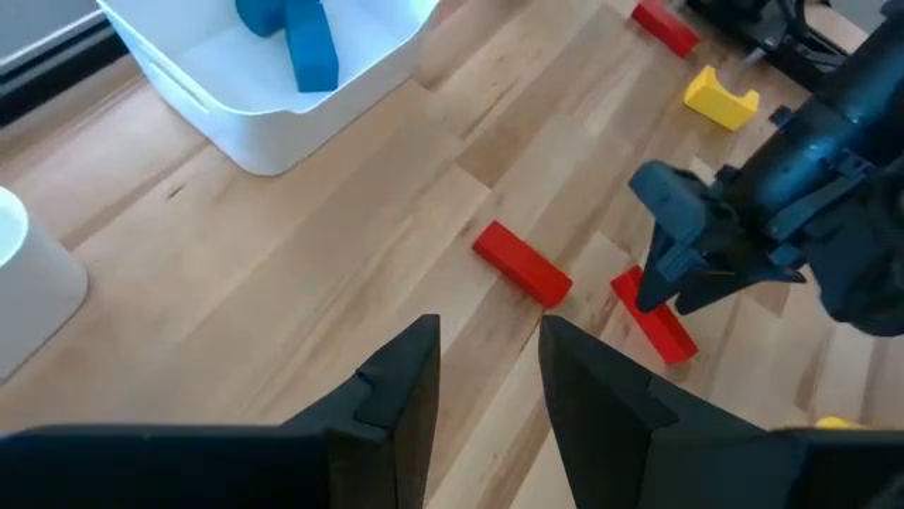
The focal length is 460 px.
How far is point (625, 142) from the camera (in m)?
0.425
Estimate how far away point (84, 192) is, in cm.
29.3
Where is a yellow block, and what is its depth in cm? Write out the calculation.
Pixel: (729, 108)
Edges: (692, 82), (751, 115)
Size in pixels = sqrt((751 - 692)^2 + (115 - 82)^2) = 68 px
Physical size: about 6.5 cm
Distance = focal length * physical size / size in pixels = 460 * 6.5 / 68 = 44.0 cm
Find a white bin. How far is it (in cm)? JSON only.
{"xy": [218, 69], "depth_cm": 34.5}
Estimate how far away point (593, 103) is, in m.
0.434
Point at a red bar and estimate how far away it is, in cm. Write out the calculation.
Pixel: (513, 256)
Edges: (481, 233), (564, 297)
Size in pixels = sqrt((564 - 481)^2 + (297 - 233)^2) = 105 px
Physical size: about 7.6 cm
Distance = focal length * physical size / size in pixels = 460 * 7.6 / 105 = 33.3 cm
